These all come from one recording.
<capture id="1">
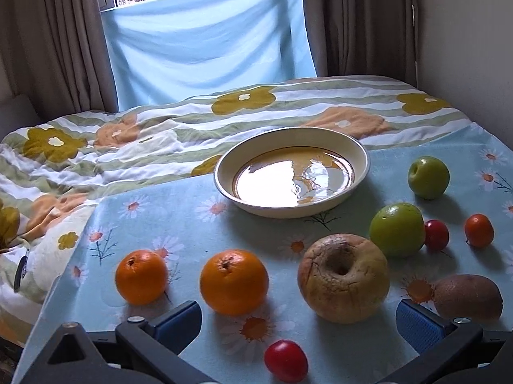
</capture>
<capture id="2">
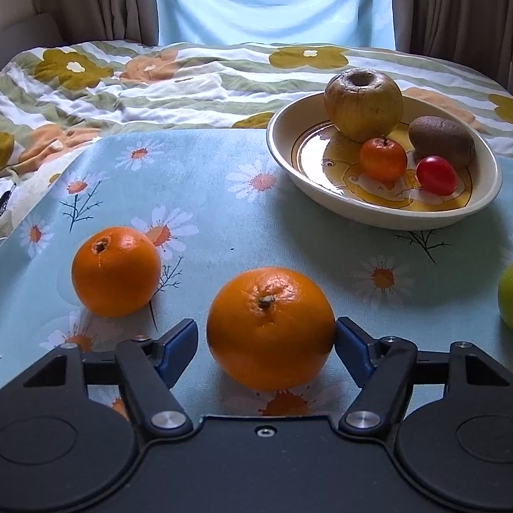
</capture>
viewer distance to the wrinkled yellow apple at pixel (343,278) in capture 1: 21.5cm
